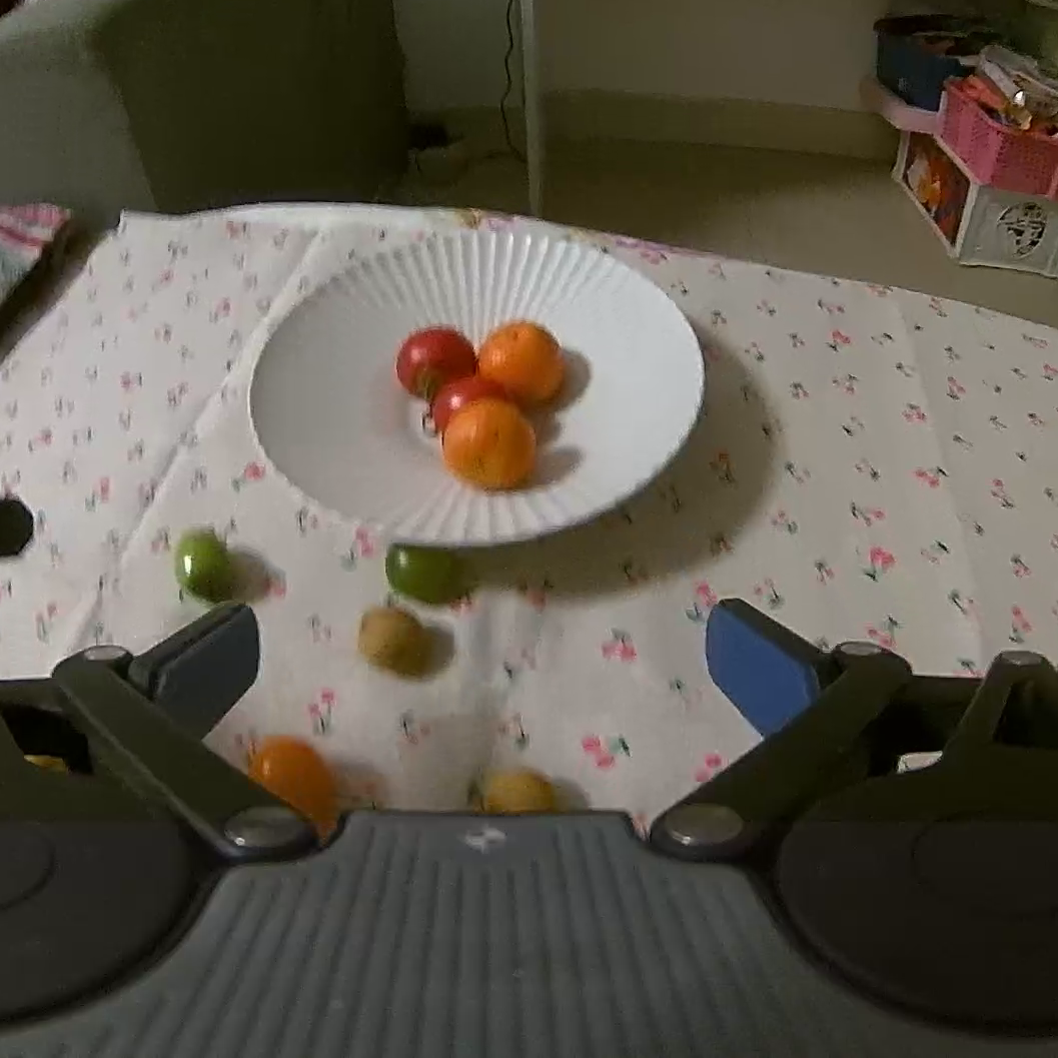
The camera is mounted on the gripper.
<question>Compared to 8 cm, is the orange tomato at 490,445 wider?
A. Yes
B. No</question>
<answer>B.</answer>
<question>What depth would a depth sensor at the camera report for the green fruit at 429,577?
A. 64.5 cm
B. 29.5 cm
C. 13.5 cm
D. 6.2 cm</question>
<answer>B.</answer>
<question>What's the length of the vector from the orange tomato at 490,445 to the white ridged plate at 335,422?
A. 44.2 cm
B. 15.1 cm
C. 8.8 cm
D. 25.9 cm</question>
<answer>C.</answer>
